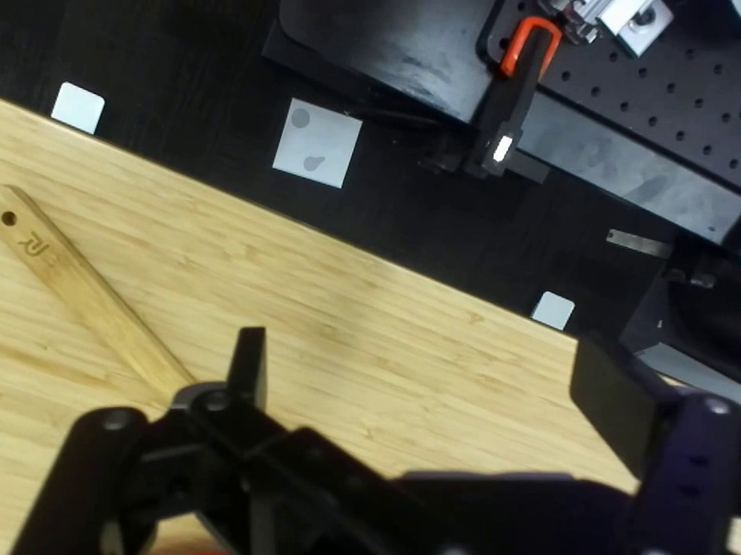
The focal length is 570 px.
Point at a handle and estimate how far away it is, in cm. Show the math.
Pixel: (91, 297)
Edge pixels: (66, 308), (101, 276)
Size in pixels = sqrt((101 - 66)**2 + (308 - 276)**2) = 47 px
Real size ~ 2.6 cm
Depth = focal length * real size / size in pixels = 570 * 2.6 / 47 = 31.5 cm
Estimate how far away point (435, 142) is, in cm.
46.4
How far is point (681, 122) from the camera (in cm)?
41.6
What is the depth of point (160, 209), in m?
0.31
